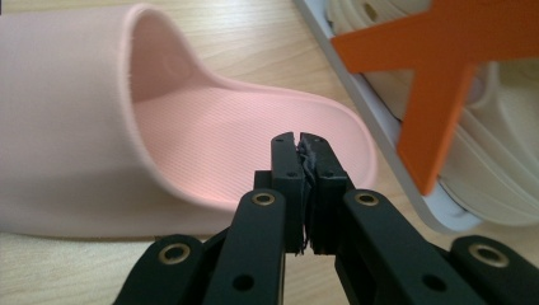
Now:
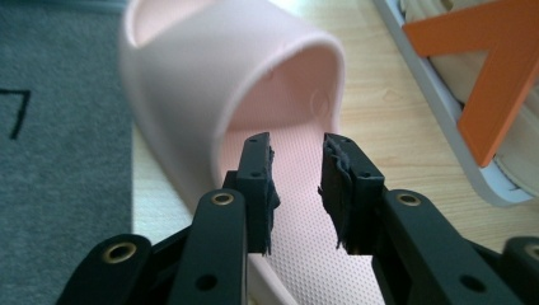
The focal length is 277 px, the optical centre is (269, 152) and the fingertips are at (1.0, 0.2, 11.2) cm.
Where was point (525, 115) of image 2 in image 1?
[462, 136]
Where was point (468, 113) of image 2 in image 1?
[405, 136]
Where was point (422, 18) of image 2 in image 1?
[350, 30]
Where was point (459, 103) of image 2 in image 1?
[399, 122]
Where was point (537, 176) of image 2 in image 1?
[481, 200]
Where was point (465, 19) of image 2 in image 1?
[390, 34]
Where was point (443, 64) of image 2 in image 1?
[376, 79]
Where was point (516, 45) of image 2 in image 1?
[439, 66]
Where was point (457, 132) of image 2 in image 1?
[397, 157]
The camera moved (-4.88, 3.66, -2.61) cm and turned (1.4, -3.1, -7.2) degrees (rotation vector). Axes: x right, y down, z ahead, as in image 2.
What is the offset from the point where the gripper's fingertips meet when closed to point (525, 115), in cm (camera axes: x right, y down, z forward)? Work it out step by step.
In image 1: (462, 136)
Lens distortion: small
Corrected for the turn = (462, 136) rotated by (-1.4, 3.1, 7.2) degrees = (485, 169)
Parallax in y = 169 - 115 = 54 px
Pixels from centre = 169 - 152 = 17 px
Depth = (focal length · move down - pixels from centre · move ahead) / parallax = (277 · 3.66 - 17 · (-2.61)) / 54 = (1013.82 - (-44.37)) / 54 = 1058.19 / 54 = 19.6 cm
Right of the camera ≈ 18.3 cm
Down from the camera ≈ -2.7 cm
Offset = (right, down, depth) - fingertips = (18.3, -2.7, 19.6) - (1.0, 0.2, 11.2) = (17.3, -2.9, 8.4) cm
Between the fingers? no
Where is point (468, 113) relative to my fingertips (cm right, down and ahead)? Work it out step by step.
In image 1: (405, 136)
Lens distortion: small
Corrected for the turn = (405, 136) rotated by (-1.4, 3.1, 7.2) degrees = (425, 161)
Parallax in y = 161 - 113 = 48 px
Pixels from centre = 161 - 152 = 9 px
Depth = (focal length · move down - pixels from centre · move ahead) / parallax = (277 · 3.66 - 9 · (-2.61)) / 48 = (1013.82 - (-23.49)) / 48 = 1037.31 / 48 = 21.6 cm
Right of the camera ≈ 15.7 cm
Down from the camera ≈ -3.1 cm
Offset = (right, down, depth) - fingertips = (15.7, -3.1, 21.6) - (1.0, 0.2, 11.2) = (14.7, -3.3, 10.4) cm
Between the fingers? no
